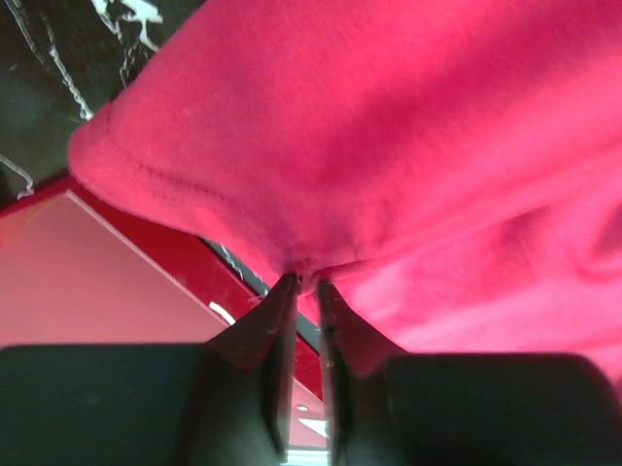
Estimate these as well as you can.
(1) Which is farther away in this picture, the surface at [90, 283] or the surface at [132, 429]? Answer in a sentence.
Solution: Comparing the surface at [90, 283] with the surface at [132, 429], the object at greater depth is the surface at [90, 283].
(2) Checking: how far is the surface at [116, 177] from my camera right now? [millimeters] No need to be exact. Answer in a sentence.
Solution: In camera coordinates, the surface at [116, 177] has a depth of 116 millimeters.
(3) Camera-to-surface at [335, 37] range? [millimeters] No need to be exact. Answer in a sentence.
Solution: The camera sees the surface at [335, 37] at a depth of 85 millimeters.
(4) What's the depth of the surface at [1, 226] in this frame? [millimeters] No need to be exact. Tell me briefly.
Solution: The surface at [1, 226] sits 158 millimeters from the camera.
(5) what is distance of the surface at [601, 35] to the camera
[millimeters] No need to be exact. Answer in a sentence.
Solution: From where the picture was taken, the surface at [601, 35] is about 78 millimeters away.
(6) I need to know: is the surface at [476, 105] over 170 millimeters from the camera? Answer yes or no.
Solution: no
(7) distance the surface at [116, 177] and the surface at [601, 35]
[millimeters] No need to be exact. Answer in a sentence.
Solution: Between the surface at [116, 177] and the surface at [601, 35], the distance is 129 millimeters.
(8) How far is the surface at [1, 226] away from the surface at [335, 37]? [millimeters] No need to be exact. Reply in plain English.
Solution: Straight-line distance, the surface at [1, 226] to the surface at [335, 37]: 161 millimeters.
